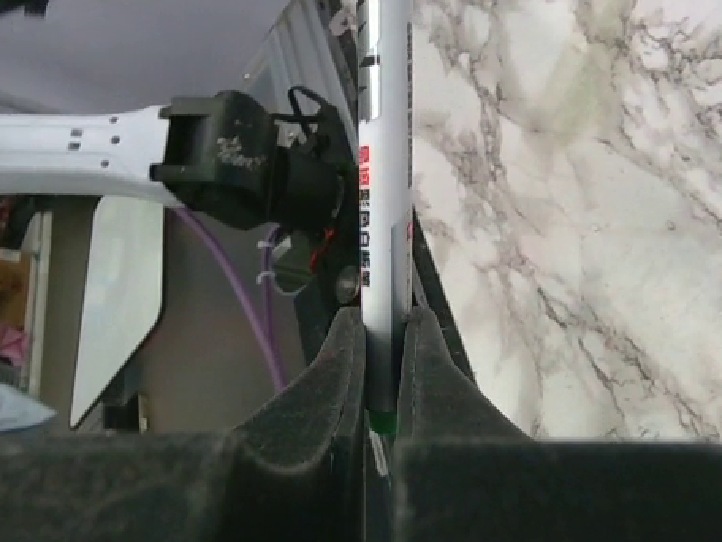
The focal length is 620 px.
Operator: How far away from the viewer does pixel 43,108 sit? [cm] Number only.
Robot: 75.3
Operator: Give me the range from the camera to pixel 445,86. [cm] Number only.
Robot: 46.2
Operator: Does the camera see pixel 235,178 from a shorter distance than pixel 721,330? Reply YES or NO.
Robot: NO
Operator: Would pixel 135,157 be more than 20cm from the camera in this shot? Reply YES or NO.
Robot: YES
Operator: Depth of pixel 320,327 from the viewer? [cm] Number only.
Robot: 52.3
